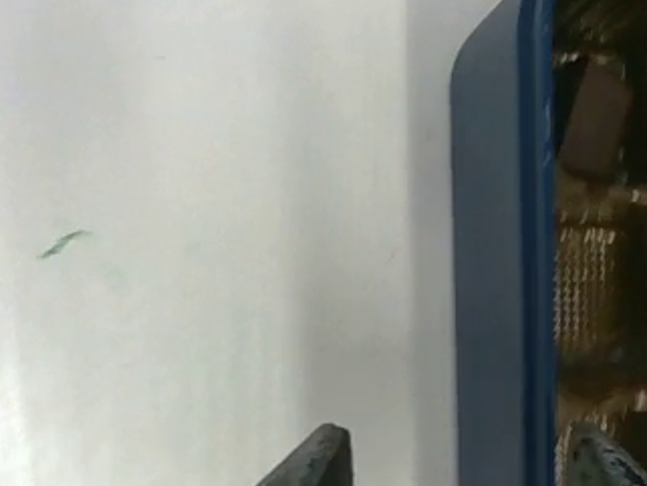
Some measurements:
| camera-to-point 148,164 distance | 8.0 inches |
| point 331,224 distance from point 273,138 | 0.9 inches |
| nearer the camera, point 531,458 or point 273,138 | point 531,458 |
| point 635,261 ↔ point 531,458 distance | 2.3 inches |
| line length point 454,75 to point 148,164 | 2.9 inches |
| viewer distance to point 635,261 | 7.3 inches |
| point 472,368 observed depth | 7.6 inches |
